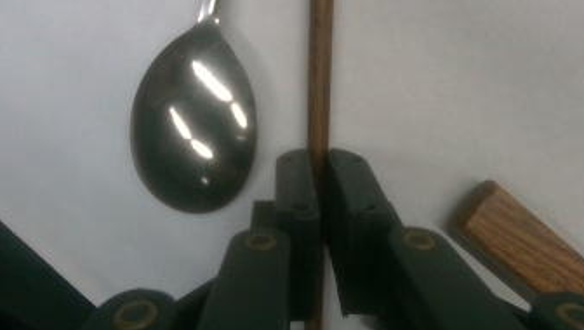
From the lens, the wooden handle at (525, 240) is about 4.0 in away.
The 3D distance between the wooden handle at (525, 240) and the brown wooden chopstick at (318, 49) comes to 3.0 in.
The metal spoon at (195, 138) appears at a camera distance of 4.1 in.
